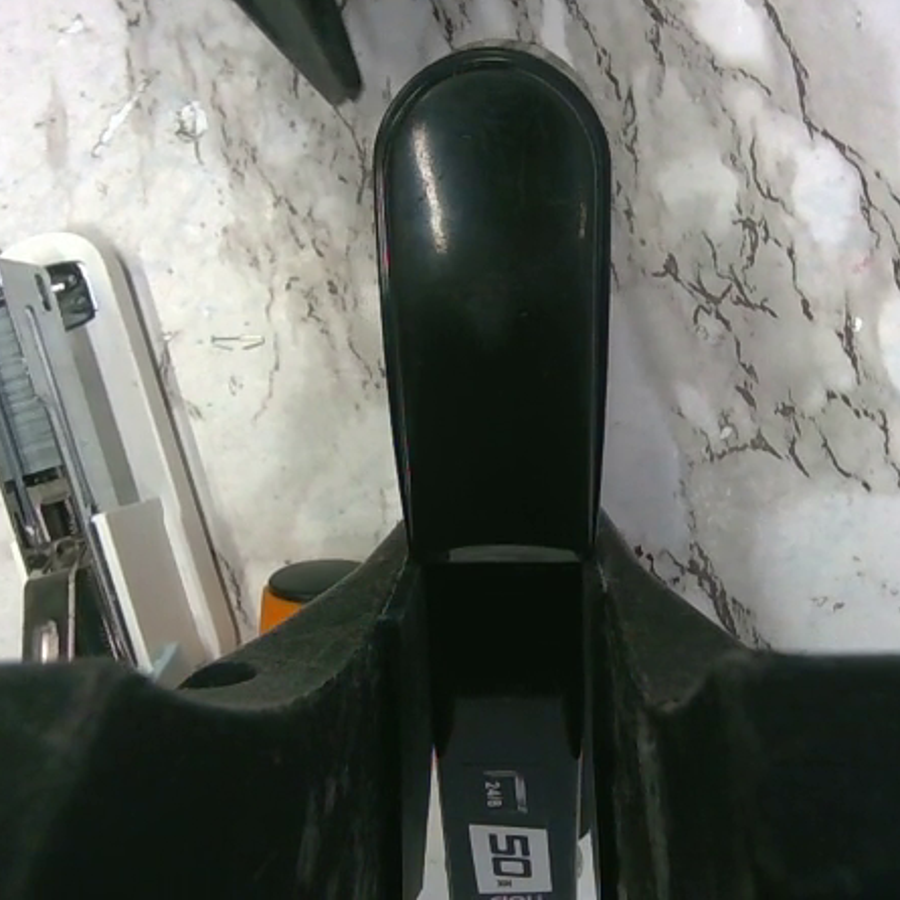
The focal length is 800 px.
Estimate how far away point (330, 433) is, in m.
0.177
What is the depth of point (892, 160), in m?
0.163
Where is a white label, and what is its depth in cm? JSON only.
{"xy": [510, 854], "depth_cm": 13.6}
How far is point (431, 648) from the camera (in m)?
0.110
